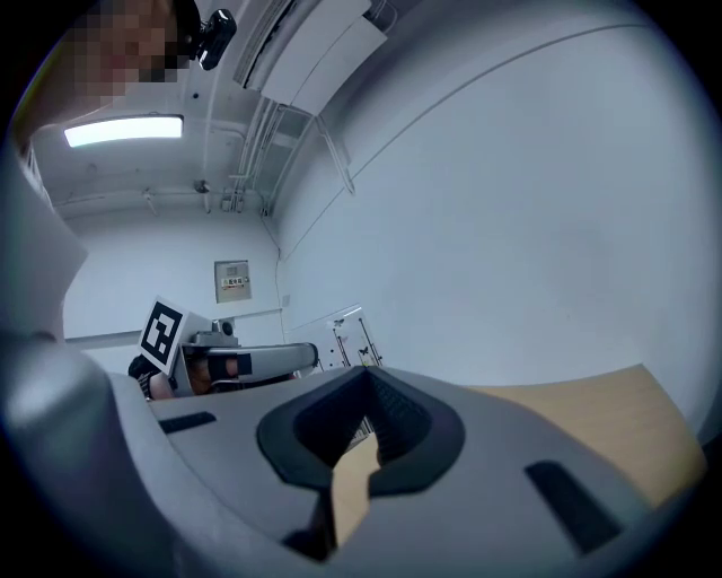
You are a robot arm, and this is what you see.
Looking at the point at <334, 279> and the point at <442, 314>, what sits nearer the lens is the point at <442, 314>.
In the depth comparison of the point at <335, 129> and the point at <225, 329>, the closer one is the point at <225, 329>.
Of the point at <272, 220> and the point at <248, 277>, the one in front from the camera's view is the point at <248, 277>.
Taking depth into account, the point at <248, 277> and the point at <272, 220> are 0.96 m apart.
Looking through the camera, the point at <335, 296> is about 1.33 m away.
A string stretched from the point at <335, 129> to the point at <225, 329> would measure 1.77 m.
